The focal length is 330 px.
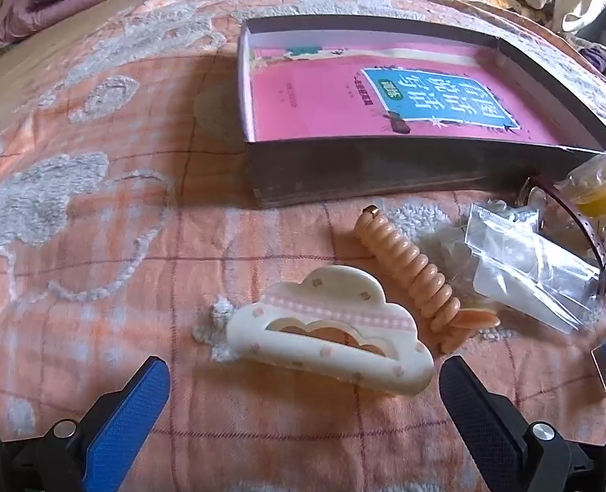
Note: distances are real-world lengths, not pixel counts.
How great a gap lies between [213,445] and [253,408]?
0.023 metres

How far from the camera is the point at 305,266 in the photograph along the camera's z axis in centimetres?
15.1

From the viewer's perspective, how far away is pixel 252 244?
15.7 centimetres

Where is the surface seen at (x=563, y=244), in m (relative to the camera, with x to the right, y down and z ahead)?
(0.161, -0.005, 0.158)

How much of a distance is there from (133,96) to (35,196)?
130 mm

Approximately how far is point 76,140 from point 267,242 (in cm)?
20.3

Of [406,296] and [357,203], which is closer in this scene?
[406,296]

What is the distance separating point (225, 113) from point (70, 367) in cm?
19.1

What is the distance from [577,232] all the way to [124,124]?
0.325 m

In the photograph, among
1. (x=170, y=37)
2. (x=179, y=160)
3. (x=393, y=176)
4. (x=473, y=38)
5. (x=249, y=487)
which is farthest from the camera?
(x=170, y=37)

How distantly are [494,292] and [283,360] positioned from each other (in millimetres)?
97

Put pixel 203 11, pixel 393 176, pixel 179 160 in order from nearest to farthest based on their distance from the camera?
pixel 393 176
pixel 179 160
pixel 203 11

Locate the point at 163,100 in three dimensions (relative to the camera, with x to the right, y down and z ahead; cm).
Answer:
(-11.5, -12.3, 24.0)

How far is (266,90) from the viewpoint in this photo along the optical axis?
23.6 cm

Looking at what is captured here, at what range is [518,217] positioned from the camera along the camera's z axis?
0.152 m

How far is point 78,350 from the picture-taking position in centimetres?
12.5

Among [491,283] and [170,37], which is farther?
[170,37]

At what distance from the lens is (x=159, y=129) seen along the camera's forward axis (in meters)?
0.214

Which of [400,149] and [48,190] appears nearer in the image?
[400,149]

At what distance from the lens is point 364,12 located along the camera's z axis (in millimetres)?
403

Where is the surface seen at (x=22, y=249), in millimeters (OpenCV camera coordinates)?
(-183, -2, 158)

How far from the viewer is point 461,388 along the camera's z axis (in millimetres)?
89

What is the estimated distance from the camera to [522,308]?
0.418 ft
